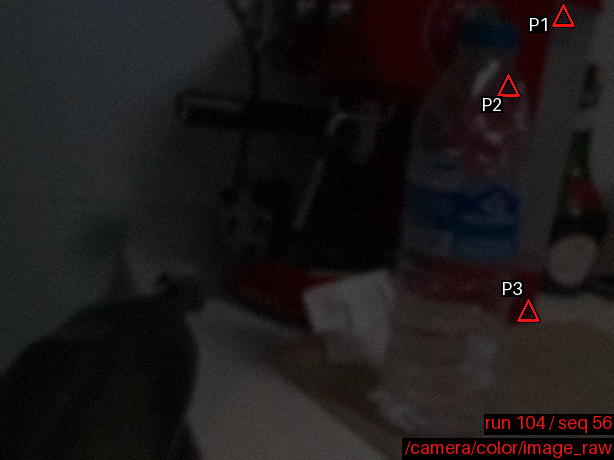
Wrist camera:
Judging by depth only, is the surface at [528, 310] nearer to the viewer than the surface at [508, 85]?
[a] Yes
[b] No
[b]
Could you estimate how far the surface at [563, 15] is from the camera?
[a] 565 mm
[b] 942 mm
[a]
